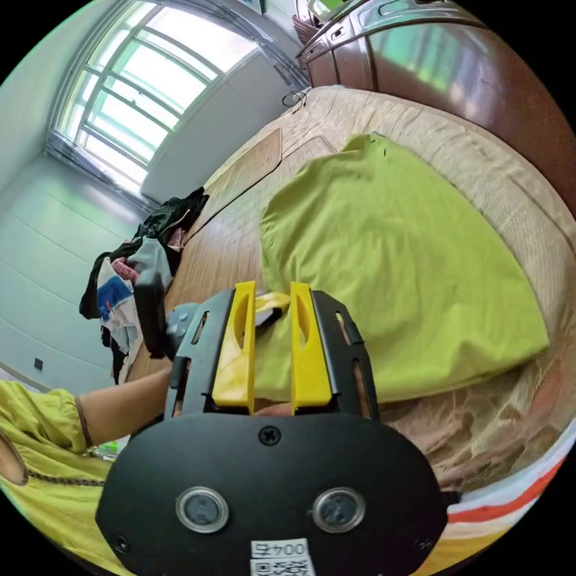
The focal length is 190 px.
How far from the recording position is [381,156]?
254mm

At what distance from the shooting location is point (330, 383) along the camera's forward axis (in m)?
0.065

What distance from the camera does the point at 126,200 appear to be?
2.039 meters

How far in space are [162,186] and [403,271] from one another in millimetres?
2988

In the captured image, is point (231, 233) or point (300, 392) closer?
point (300, 392)

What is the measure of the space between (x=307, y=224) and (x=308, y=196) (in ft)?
0.215

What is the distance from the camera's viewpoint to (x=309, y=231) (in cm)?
30.8

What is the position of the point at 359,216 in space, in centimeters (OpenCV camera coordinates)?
(10.4, -10.4, 25.5)

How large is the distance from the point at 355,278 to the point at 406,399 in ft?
0.484

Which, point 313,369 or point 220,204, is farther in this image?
point 220,204

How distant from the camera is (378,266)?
20.9 cm

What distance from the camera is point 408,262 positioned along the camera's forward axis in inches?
7.58

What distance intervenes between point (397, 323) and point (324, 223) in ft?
0.617

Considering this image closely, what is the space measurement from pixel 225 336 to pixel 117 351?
1.410 meters

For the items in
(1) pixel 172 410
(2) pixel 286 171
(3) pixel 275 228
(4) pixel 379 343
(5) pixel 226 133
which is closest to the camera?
(1) pixel 172 410

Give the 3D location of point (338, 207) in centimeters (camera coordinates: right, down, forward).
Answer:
(8.3, -12.9, 28.4)

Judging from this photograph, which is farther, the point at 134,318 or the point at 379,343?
the point at 134,318

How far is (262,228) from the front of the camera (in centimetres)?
37.7

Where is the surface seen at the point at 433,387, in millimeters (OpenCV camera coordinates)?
(128, 85, 123)

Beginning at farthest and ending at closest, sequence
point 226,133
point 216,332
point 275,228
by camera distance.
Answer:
1. point 226,133
2. point 275,228
3. point 216,332

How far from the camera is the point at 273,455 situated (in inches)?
1.53

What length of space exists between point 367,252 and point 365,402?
7.97 inches

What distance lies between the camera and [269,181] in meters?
0.613
